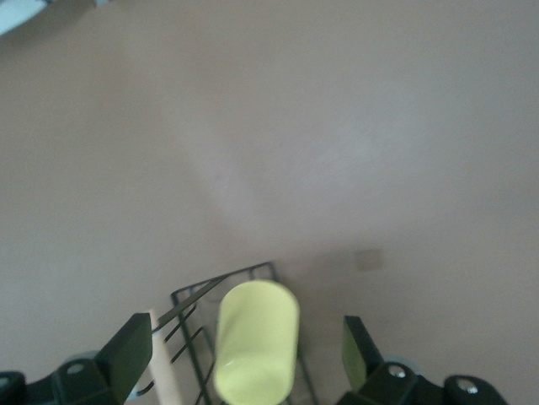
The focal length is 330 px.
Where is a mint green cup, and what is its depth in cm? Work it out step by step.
Location: (258, 311)
Endpoints: (216, 340), (296, 345)
Span in pixels = √((296 - 216)² + (345 - 340)²) = 80 px
Actual span ≈ 5.6 cm
Distance = focal length × actual span / span in pixels = 330 × 5.6 / 80 = 23.1 cm
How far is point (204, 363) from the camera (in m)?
0.397
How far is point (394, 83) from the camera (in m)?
0.362
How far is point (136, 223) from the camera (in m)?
0.410
